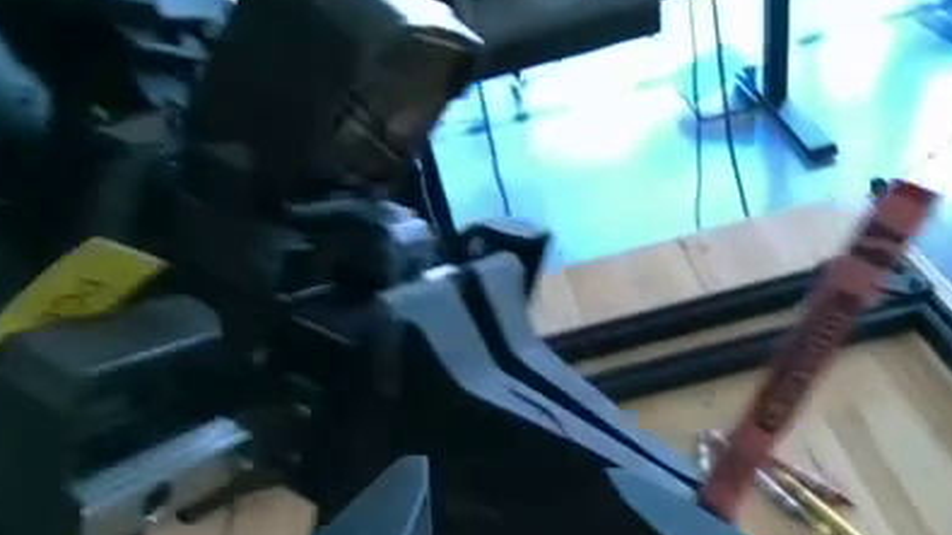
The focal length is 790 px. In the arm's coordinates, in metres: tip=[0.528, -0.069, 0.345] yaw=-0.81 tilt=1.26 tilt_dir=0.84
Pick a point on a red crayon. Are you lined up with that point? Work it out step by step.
Red crayon: pixel (844, 292)
Where the gripper would land if it went straight down: below the image
Offset right in the image ≈ 0.056 m
Offset up in the image ≈ 0.043 m
Image right, in the arm's axes = (cos(yaw), sin(yaw)) = (cos(-0.81), sin(-0.81)) = (0.689, -0.724)
Image up, in the arm's axes = (-sin(yaw), cos(yaw)) = (0.724, 0.689)
Move = offset right * image right + offset up * image up = 0.056 * (0.689, -0.724) + 0.043 * (0.724, 0.689) = (0.070, -0.011) m
Goal = tip + move = (0.528, -0.069) + (0.070, -0.011) = (0.598, -0.080) m
Distance to move = sqrt(0.070^2 + (-0.011)^2) = 0.071 m
Lined up (within 0.02 m)? 0.071 >= 0.02, so no
